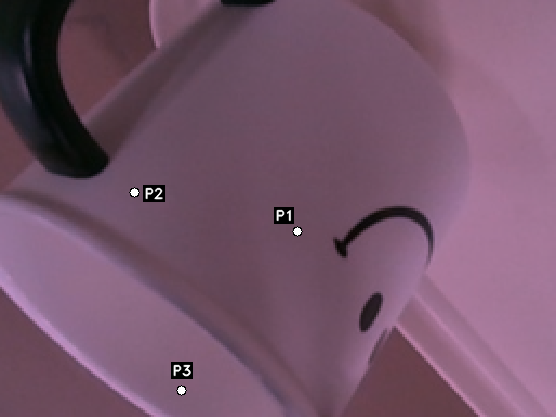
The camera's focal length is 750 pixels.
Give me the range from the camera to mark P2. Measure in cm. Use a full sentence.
Looking through the camera, mark P2 is about 13.3 centimetres away.
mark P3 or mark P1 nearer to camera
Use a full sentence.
Of the two, mark P3 and mark P1, the one nearest the camera is mark P1.
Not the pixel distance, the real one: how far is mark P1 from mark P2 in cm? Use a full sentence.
The 3D distance between mark P1 and mark P2 comes to 3.1 centimetres.
